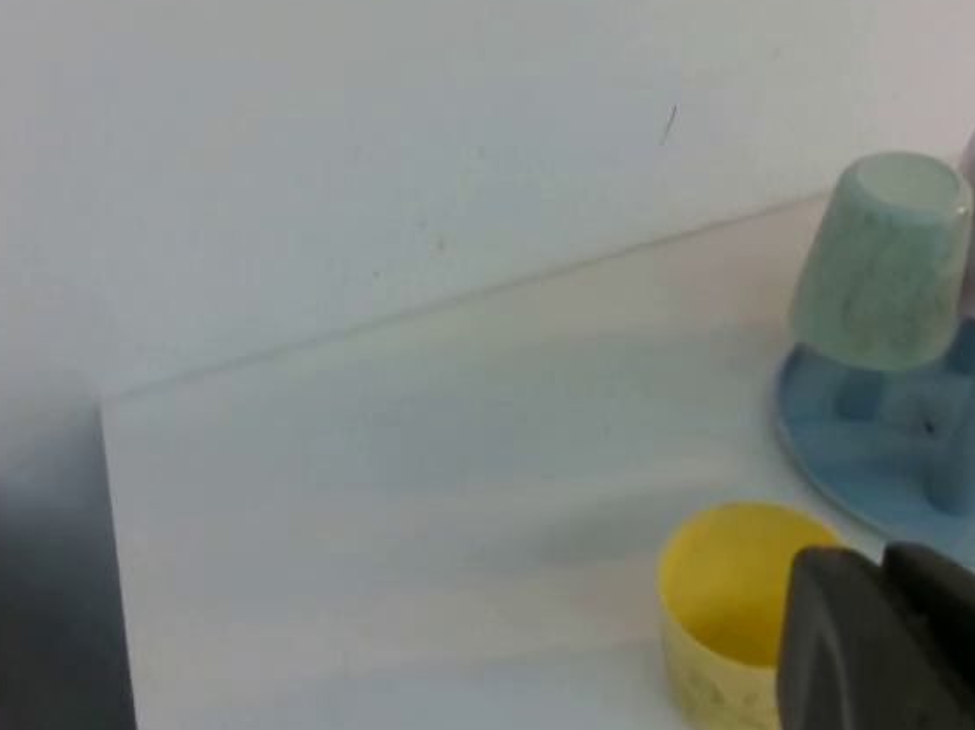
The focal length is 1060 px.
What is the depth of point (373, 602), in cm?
53.2
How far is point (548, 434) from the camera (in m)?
0.602
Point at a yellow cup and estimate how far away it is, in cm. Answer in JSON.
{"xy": [738, 622], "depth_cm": 48.2}
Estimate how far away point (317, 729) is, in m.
0.485
